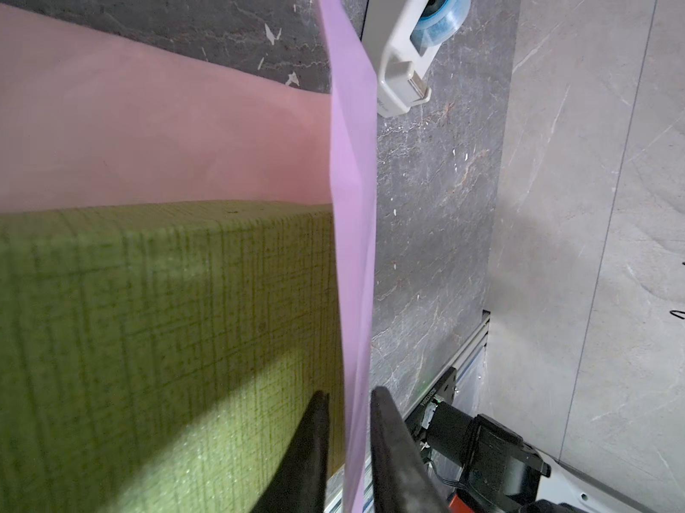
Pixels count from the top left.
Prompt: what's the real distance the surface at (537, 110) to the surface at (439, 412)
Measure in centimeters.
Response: around 54.3 cm

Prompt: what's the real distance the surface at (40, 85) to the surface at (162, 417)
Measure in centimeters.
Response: around 11.8 cm

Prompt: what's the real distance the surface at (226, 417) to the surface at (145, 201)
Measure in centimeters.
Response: around 9.7 cm

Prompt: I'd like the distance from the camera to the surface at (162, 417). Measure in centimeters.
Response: around 8.6 cm

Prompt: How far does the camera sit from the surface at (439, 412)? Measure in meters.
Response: around 0.431 m

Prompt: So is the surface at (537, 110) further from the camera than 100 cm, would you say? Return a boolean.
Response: false

